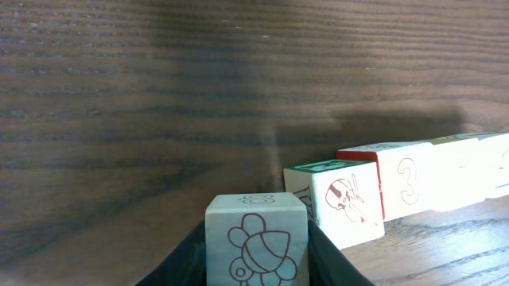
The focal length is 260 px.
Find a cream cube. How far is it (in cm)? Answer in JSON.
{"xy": [402, 158], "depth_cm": 10.9}
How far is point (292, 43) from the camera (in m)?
0.128
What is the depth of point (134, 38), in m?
0.106
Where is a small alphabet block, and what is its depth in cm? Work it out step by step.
Pixel: (257, 222)
Edge pixels: (206, 240), (307, 238)
Size in the image = √((307 − 206)² + (240 − 238)²) = 101 px
Actual size ≈ 3.1 cm
Distance = focal length × actual size / size in the image = 260 × 3.1 / 101 = 8.0 cm
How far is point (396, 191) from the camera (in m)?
0.107
